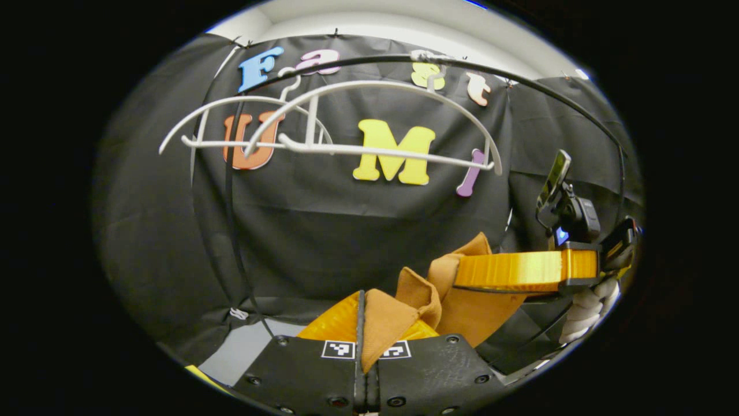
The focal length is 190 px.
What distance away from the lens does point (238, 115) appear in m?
0.231

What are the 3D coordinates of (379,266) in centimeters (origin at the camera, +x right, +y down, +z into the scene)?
(2.5, 28.6, 83.1)

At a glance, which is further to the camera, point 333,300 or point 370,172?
point 333,300

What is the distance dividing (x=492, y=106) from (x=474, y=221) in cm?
68.8

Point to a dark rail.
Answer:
(520, 80)

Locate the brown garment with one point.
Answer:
(422,294)

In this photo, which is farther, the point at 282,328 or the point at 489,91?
the point at 282,328

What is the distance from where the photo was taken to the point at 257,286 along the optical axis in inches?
30.25

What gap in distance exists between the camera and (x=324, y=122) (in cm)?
62.4

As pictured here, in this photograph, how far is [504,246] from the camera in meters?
0.821

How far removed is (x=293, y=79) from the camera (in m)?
0.549

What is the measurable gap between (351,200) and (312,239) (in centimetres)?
24.6

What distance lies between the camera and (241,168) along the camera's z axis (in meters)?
0.585

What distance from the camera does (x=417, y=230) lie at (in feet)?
2.626

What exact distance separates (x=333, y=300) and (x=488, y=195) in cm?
99.6

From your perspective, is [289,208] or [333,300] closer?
[289,208]

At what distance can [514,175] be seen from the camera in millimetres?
708

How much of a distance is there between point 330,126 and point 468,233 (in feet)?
2.715

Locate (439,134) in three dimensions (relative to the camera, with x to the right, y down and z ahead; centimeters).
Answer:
(27.1, -36.1, 67.9)
